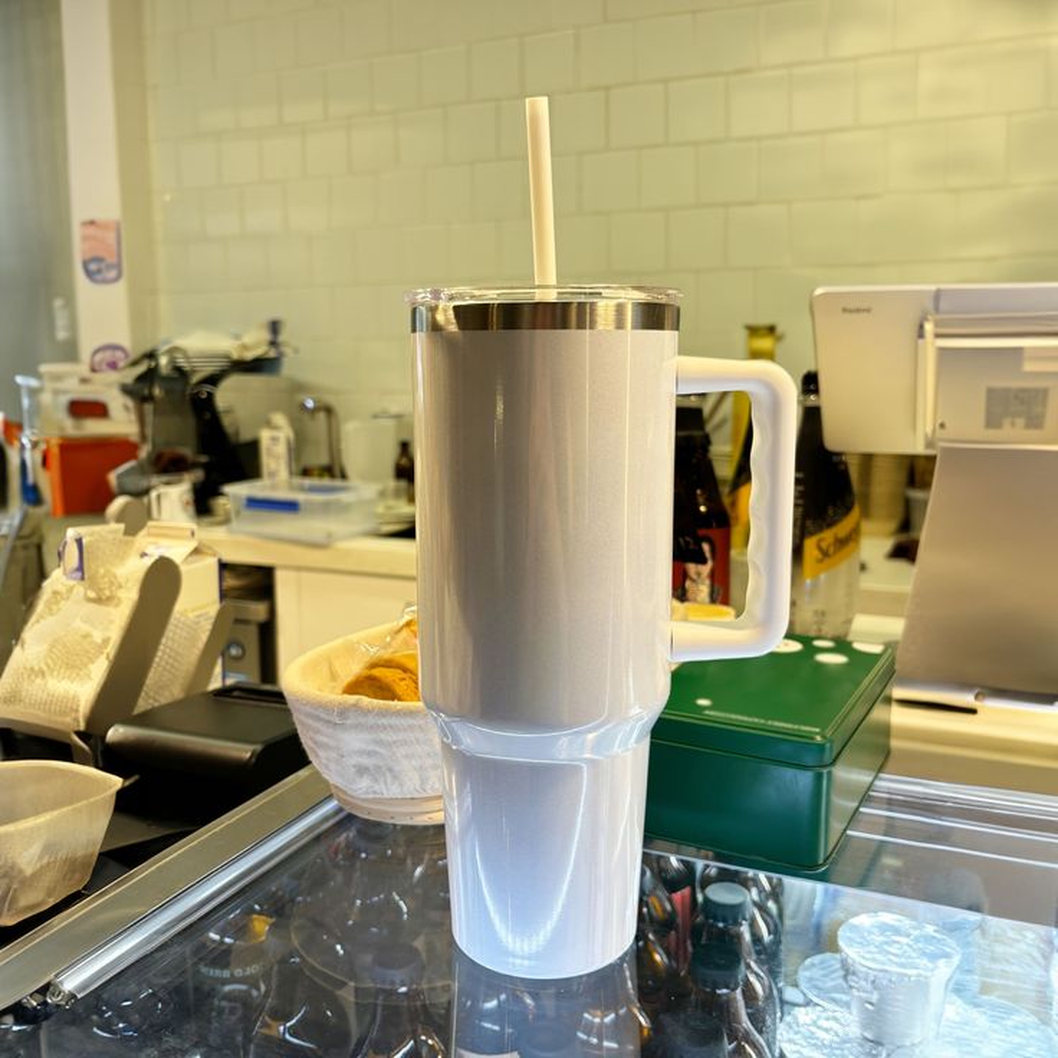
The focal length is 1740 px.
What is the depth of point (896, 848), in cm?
82.8
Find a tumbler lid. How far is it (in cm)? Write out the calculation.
Pixel: (545, 308)
Edge pixels: (413, 308), (677, 308)
Apparent size = 677 - 413 = 264 px
Actual size: about 10.1 cm
Depth = focal length * actual size / apparent size = 1740 * 10.1 / 264 = 66.6 cm
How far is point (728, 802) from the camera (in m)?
0.803
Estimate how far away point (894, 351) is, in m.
1.337
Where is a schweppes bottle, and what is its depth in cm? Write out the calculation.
Pixel: (824, 529)
Edge pixels: (812, 371), (830, 636)
Apparent size = sqrt((830 - 812)^2 + (636 - 371)^2) = 266 px
Actual size: about 19.3 cm
Depth = focal length * actual size / apparent size = 1740 * 19.3 / 266 = 126.2 cm
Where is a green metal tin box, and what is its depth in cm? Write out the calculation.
Pixel: (769, 751)
Edge pixels: (649, 834), (893, 664)
Apparent size = sqrt((893 - 649)^2 + (834 - 664)^2) = 297 px
Actual size: about 13.8 cm
Depth = focal length * actual size / apparent size = 1740 * 13.8 / 297 = 80.8 cm
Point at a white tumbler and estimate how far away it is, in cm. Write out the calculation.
Pixel: (564, 597)
Edge pixels: (541, 976), (592, 286)
Apparent size = sqrt((592 - 541)^2 + (976 - 286)^2) = 692 px
Actual size: about 27.2 cm
Depth = focal length * actual size / apparent size = 1740 * 27.2 / 692 = 68.4 cm
